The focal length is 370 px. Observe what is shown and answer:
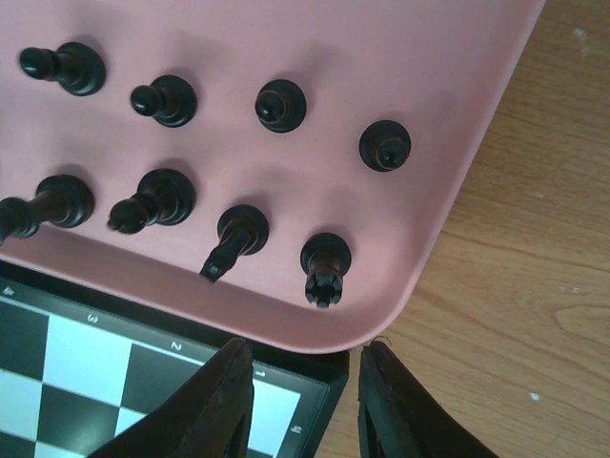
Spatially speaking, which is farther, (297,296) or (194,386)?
(297,296)

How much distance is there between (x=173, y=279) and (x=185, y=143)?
49mm

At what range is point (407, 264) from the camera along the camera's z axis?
0.124 metres

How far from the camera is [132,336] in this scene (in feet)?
0.442

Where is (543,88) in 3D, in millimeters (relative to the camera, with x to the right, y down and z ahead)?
(73, -43, 113)

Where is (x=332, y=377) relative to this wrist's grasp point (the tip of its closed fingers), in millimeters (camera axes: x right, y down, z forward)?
(8, 20, 38)

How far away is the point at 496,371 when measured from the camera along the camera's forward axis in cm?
14.6

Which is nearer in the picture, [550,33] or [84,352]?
[550,33]

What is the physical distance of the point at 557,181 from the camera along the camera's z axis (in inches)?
4.77

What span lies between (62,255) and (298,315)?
88 mm

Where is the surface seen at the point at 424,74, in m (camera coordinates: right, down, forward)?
(0.036, -0.046, 0.112)

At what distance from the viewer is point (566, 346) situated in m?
0.140

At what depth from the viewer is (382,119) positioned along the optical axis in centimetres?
11.7

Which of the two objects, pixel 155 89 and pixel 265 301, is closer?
pixel 155 89

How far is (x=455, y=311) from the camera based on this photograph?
0.139 metres

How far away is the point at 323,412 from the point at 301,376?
0.018m

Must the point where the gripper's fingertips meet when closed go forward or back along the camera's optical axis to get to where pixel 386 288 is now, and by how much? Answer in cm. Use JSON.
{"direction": "forward", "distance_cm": 3.6}

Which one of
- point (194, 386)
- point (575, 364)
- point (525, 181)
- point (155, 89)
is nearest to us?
point (194, 386)

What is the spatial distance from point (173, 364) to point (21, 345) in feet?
0.196

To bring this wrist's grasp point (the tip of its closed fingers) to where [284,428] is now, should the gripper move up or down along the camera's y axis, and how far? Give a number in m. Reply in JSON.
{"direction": "down", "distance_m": 0.043}

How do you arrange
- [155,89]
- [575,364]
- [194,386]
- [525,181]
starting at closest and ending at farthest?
[194,386], [155,89], [525,181], [575,364]

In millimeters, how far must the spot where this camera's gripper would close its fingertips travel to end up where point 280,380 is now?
46

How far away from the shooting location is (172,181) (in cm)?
12.2

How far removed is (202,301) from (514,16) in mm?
132

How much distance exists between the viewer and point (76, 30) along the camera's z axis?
116 mm

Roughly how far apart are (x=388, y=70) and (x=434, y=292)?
3.11 inches

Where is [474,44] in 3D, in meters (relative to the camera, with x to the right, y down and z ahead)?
(0.049, -0.054, 0.108)
